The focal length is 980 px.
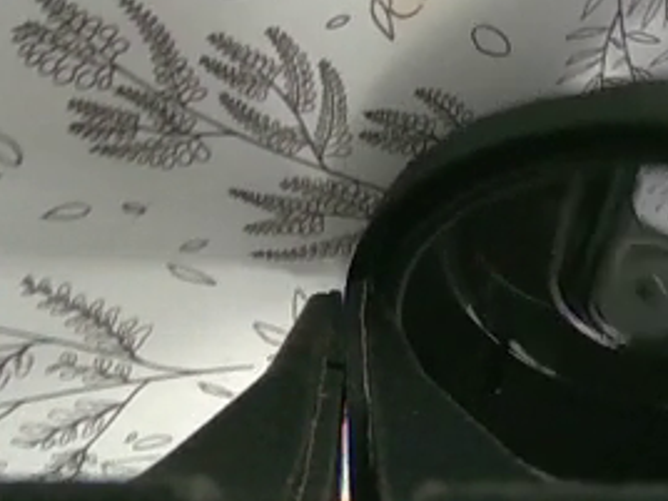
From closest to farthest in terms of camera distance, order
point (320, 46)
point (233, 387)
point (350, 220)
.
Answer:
point (320, 46), point (350, 220), point (233, 387)

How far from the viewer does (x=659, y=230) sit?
0.161m

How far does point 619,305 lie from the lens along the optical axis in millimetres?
168

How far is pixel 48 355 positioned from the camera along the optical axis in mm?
153

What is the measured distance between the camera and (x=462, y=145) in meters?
0.142

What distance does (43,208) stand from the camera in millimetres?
132

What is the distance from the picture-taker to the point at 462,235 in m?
0.157

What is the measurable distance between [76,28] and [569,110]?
69mm

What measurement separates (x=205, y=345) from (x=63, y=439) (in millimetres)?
30

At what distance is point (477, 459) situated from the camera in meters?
0.085

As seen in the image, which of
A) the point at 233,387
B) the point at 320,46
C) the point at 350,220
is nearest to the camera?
the point at 320,46

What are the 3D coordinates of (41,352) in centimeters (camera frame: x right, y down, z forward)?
(-4.5, 1.5, 15.2)

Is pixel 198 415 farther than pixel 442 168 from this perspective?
Yes

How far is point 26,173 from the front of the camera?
12.6 cm

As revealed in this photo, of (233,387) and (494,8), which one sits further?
(233,387)

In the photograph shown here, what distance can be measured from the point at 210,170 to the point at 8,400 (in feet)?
0.173

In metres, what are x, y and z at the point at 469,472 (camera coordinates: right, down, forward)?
(0.011, 0.018, 0.083)

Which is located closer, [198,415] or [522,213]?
[522,213]

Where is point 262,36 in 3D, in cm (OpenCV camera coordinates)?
(-0.9, -2.7, 12.3)

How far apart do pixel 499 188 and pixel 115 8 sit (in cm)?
6.0

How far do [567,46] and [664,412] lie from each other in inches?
2.75

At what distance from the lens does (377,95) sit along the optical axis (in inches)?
5.39

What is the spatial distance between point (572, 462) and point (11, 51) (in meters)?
0.113
